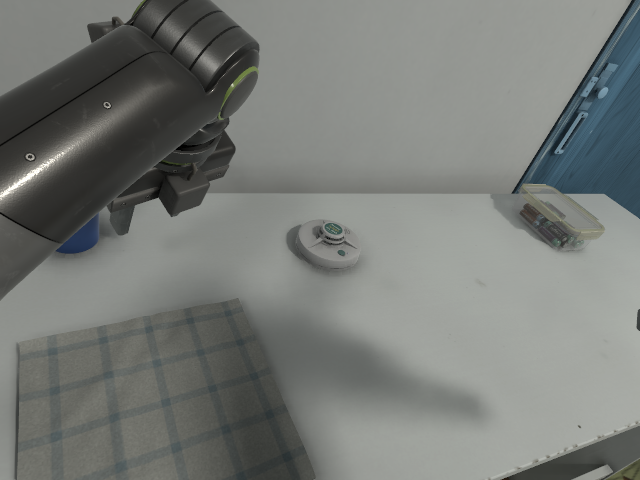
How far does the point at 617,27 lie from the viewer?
79.5 cm

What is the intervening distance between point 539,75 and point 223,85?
2.600ft

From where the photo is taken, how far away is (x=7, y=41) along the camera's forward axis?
0.494 m

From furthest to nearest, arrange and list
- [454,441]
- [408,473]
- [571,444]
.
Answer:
[571,444] > [454,441] > [408,473]

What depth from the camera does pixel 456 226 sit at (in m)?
0.766

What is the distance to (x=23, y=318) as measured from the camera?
418mm

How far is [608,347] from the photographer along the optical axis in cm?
60.0

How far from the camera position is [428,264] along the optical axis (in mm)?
653

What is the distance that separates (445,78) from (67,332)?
2.311 ft

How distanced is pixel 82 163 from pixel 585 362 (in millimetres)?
642

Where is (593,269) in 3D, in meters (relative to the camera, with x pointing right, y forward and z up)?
(0.513, 0.763, -0.055)

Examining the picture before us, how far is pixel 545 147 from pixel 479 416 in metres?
0.739

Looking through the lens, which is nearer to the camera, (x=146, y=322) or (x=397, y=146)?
(x=146, y=322)

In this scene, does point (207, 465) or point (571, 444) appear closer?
point (207, 465)

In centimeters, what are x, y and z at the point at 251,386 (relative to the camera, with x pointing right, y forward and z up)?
(-7.0, 41.5, -15.0)

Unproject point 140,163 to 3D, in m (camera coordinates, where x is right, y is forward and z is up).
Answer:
(-0.096, 0.217, 0.041)

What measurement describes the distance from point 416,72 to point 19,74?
1.946ft

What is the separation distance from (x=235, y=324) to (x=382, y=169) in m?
0.494

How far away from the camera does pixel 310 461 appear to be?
0.376 metres

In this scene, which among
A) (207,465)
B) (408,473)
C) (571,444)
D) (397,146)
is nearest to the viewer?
(207,465)

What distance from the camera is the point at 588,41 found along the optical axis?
800 millimetres

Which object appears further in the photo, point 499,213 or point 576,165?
point 576,165

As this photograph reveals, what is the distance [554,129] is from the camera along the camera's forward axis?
92.5cm
